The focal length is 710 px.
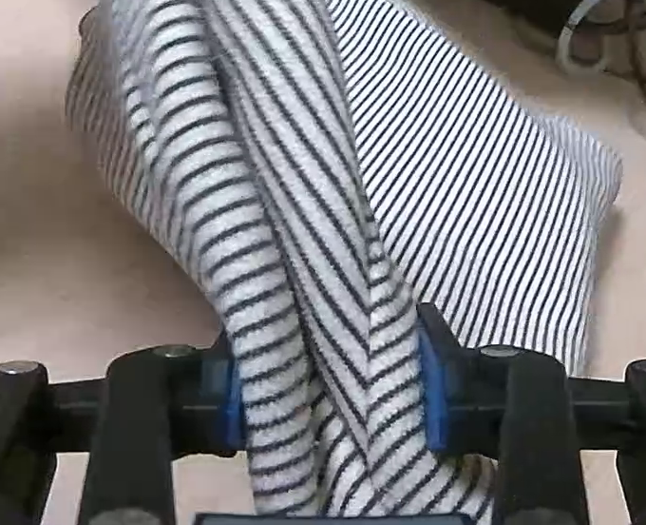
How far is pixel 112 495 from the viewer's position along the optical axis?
0.221 feet

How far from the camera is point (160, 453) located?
0.075 meters

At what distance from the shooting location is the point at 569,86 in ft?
1.506

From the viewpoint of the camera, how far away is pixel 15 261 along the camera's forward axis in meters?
0.237

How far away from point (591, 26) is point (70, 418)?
1.642 feet

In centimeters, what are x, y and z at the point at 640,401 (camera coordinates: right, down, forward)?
(3.9, 1.9, 8.2)

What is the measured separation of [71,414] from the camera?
0.088m

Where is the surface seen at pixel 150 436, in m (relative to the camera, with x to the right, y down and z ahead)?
(-0.019, 0.020, 0.077)

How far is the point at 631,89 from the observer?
494 millimetres

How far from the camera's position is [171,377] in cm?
9.5

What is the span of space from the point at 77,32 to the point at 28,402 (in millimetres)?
294

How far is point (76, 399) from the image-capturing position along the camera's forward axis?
9.0 cm

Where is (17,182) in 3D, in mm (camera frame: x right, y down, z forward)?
(-120, -28, 259)

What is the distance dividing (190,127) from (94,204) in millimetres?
158

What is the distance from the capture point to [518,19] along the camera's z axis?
1.671ft
